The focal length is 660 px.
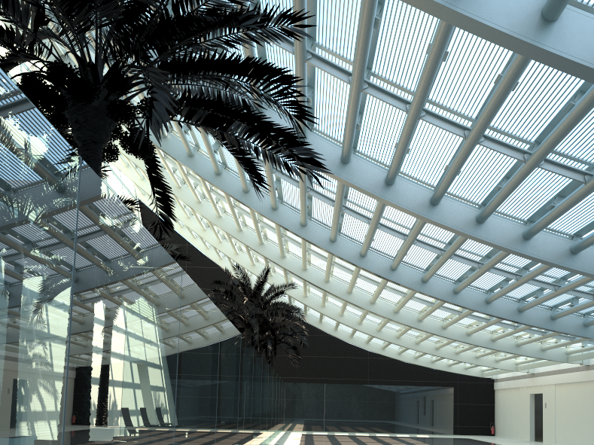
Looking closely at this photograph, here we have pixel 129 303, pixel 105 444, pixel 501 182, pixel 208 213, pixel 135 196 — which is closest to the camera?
pixel 105 444

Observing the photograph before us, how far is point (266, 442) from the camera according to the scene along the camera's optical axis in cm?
1980

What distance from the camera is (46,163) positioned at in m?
3.21

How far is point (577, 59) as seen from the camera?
6.94m

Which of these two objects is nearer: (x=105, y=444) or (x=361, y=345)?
(x=105, y=444)

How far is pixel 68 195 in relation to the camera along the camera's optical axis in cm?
347

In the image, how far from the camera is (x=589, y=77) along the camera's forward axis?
7.05 meters

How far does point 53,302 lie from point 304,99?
8.88 m

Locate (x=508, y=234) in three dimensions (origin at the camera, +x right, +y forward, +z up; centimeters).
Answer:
(409, 1271, -23)

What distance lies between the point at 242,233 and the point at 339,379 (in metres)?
14.3

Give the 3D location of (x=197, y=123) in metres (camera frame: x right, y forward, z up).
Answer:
(-1.23, 8.59, 1.19)

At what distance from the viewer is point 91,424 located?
3.71 metres

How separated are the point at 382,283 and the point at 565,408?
11118mm

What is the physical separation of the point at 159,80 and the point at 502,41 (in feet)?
11.5

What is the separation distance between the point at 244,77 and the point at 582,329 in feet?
48.0

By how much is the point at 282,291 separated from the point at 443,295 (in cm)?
765

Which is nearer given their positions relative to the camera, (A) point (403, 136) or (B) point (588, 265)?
(A) point (403, 136)

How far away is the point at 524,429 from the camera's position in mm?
30305

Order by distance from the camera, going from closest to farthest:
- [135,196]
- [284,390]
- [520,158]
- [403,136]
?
[520,158] < [403,136] < [284,390] < [135,196]

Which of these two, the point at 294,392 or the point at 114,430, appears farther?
the point at 294,392

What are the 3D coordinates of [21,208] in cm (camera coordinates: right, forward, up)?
(-118, 292, 5)

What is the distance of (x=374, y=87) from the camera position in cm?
1035

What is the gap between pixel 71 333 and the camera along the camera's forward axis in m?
3.44
